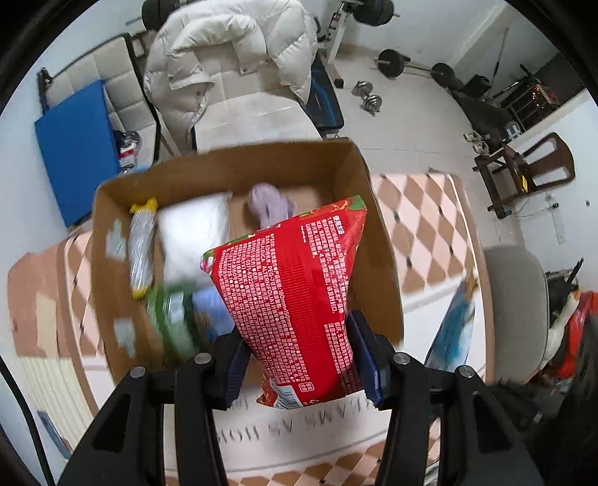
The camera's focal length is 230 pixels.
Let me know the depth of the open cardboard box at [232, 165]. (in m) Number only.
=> 0.253
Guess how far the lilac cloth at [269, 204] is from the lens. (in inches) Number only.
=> 10.9
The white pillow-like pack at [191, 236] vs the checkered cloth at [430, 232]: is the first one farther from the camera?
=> No.
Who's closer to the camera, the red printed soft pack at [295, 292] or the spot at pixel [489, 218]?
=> red printed soft pack at [295, 292]
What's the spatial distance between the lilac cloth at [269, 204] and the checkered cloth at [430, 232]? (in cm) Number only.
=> 27.1
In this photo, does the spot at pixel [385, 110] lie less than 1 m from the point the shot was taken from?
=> No.
